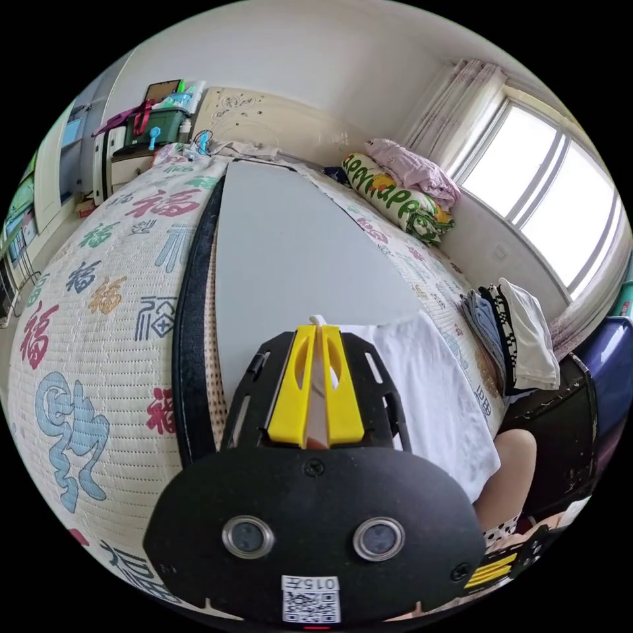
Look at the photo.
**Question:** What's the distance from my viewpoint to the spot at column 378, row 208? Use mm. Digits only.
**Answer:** 1914

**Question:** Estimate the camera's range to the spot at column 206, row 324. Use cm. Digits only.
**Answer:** 34.6

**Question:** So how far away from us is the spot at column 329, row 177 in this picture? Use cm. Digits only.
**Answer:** 222.2

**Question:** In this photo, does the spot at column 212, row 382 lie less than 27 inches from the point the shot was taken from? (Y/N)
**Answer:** Y

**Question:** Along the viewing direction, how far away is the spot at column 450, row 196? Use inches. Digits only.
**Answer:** 66.2

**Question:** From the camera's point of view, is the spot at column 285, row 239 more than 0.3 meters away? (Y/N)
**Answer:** Y

